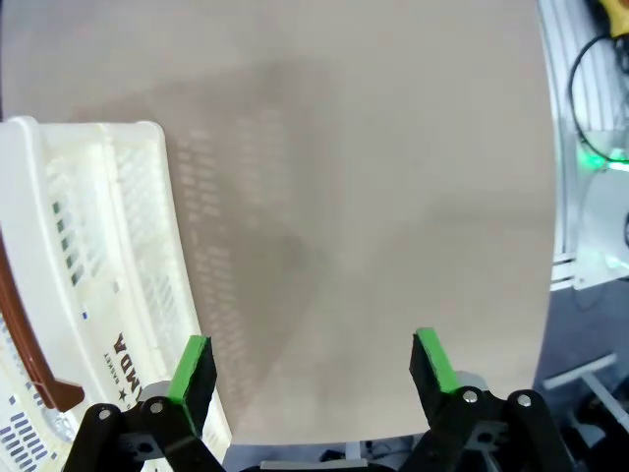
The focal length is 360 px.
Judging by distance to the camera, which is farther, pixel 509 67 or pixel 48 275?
pixel 509 67

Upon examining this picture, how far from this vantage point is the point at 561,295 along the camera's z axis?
1.275 m

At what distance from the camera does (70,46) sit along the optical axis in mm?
270

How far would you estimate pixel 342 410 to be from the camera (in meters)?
0.372

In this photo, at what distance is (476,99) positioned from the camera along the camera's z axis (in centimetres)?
27.2

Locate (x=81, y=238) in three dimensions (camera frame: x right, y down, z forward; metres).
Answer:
(-0.140, -0.002, 0.184)

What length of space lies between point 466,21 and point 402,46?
68 millimetres

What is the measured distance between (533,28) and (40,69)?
511 millimetres

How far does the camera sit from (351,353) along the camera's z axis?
34.9 centimetres

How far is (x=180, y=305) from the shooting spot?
31.9cm

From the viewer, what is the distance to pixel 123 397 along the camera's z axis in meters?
0.208

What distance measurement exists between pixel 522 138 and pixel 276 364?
12.99 inches

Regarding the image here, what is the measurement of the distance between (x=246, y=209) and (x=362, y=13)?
20.1 cm

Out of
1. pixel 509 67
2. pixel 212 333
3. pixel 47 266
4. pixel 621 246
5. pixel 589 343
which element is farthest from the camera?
pixel 589 343

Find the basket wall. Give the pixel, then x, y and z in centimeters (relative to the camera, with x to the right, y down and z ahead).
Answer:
[109,246], at (-13.9, 0.3, 21.7)

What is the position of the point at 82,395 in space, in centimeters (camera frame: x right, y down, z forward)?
(-13.1, 8.7, 15.9)

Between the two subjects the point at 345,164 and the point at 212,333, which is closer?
the point at 345,164

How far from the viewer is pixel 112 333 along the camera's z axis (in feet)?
0.693
